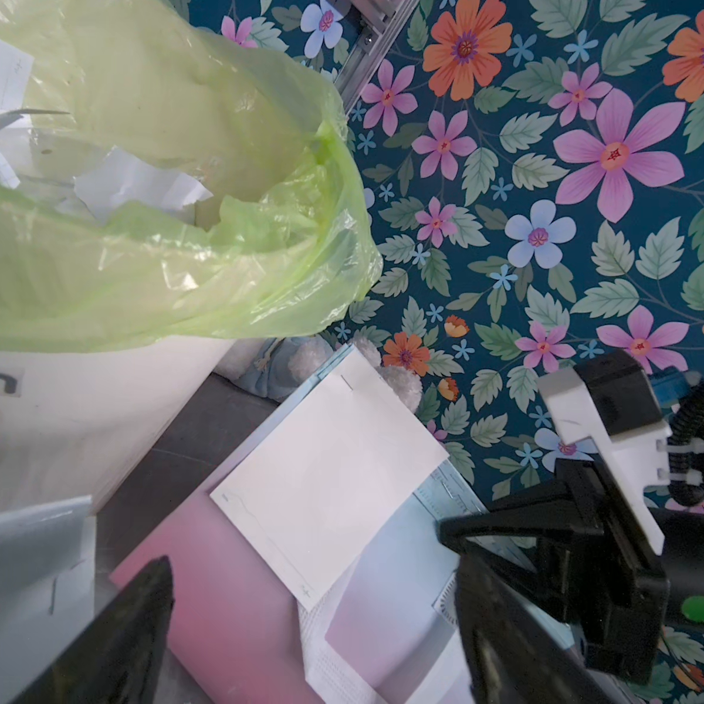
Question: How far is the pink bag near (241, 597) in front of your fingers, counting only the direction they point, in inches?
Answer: About 3 in.

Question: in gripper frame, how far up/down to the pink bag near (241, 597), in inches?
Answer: Down 5 in.

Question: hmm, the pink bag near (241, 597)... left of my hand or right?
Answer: Left.

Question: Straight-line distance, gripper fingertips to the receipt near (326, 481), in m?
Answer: About 0.14 m.

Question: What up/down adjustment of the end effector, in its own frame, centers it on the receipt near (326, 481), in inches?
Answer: Down 3 in.

